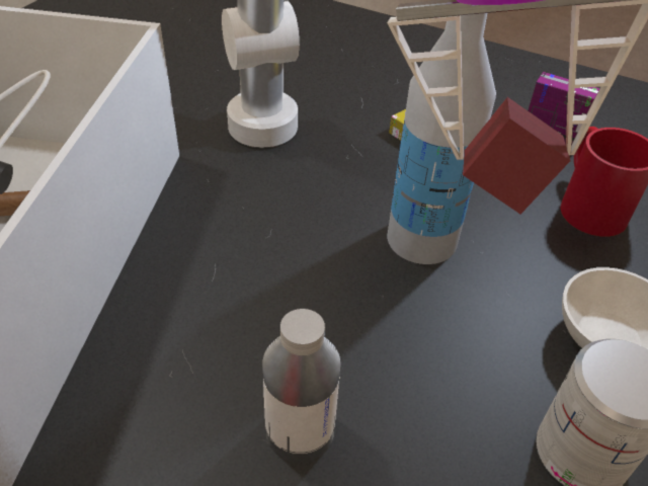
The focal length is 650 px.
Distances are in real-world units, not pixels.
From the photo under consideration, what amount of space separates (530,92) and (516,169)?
2.222ft

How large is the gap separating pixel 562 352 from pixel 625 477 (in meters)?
0.138

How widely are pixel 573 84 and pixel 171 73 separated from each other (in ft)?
2.405

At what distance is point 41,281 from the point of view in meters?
0.502

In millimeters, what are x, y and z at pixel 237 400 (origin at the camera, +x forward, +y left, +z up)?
(558, 74, -135)

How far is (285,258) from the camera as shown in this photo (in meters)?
0.680

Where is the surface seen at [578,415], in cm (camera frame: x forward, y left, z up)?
(46.3, -18.0, -12.2)

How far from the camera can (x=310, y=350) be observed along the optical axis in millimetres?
439

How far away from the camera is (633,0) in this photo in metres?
0.275

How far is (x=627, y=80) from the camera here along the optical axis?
0.965 m

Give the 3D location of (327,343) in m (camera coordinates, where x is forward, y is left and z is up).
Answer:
(0.463, -0.002, -0.071)

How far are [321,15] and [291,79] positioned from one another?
20.7cm

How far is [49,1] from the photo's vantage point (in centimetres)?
107.4

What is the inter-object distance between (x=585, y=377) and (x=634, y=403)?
3.4cm

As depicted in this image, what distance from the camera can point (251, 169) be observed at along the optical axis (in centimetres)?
78.2

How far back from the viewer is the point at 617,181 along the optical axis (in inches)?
26.38

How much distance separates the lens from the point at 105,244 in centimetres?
61.3
